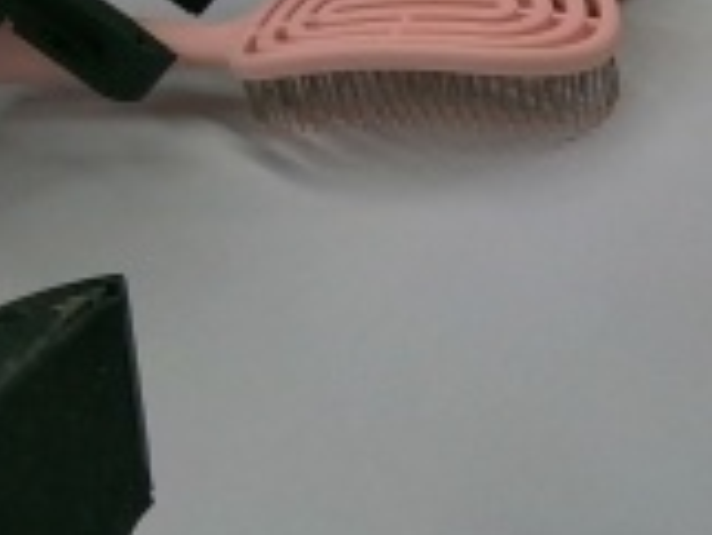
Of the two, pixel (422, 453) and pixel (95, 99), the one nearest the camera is pixel (422, 453).
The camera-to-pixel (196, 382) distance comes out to 23 cm.
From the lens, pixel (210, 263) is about 26 cm away.
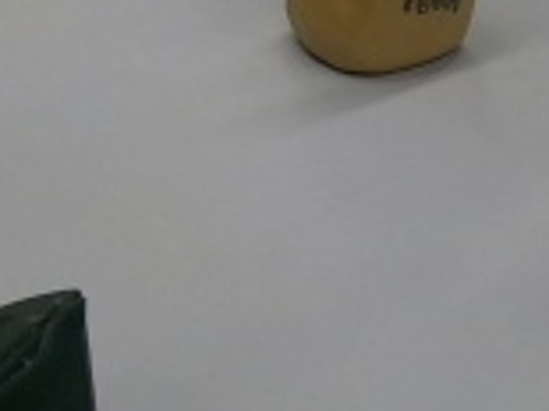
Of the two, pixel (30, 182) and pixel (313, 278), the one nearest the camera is pixel (313, 278).
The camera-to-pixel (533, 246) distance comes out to 25 cm.
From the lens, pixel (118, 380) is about 20 cm away.
